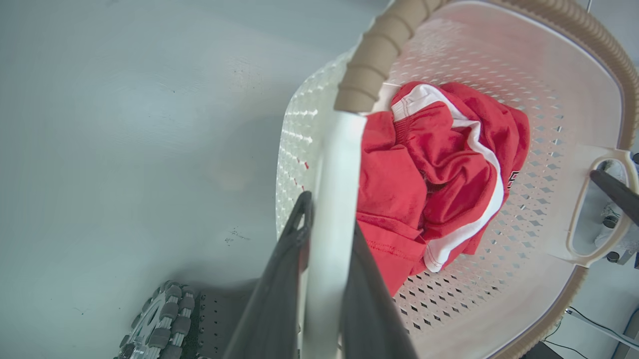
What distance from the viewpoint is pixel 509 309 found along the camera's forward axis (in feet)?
0.720

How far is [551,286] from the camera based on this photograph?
220 millimetres

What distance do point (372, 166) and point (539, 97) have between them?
0.538ft

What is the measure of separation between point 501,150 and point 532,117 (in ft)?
0.168

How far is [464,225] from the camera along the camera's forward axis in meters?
0.206

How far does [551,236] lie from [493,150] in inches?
4.56

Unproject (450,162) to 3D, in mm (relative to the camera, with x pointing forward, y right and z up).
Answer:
(193, 102, 22)

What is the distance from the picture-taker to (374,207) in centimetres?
18.5

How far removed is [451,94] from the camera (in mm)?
201

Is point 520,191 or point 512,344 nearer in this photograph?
point 512,344

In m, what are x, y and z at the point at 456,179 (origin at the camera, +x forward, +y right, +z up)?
(0.196, 0.109, 0.009)

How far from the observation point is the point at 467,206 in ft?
0.669

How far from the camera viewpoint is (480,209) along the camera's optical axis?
19.8 cm

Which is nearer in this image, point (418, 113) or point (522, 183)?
point (418, 113)

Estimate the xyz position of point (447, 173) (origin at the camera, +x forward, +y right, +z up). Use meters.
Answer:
(0.192, 0.099, 0.013)

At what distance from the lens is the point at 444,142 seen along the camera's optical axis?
0.641ft

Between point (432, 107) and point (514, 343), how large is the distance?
0.675 feet

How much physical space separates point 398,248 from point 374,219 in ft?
0.108

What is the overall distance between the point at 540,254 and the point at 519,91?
16.2cm

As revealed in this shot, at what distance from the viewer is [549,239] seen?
0.773 feet
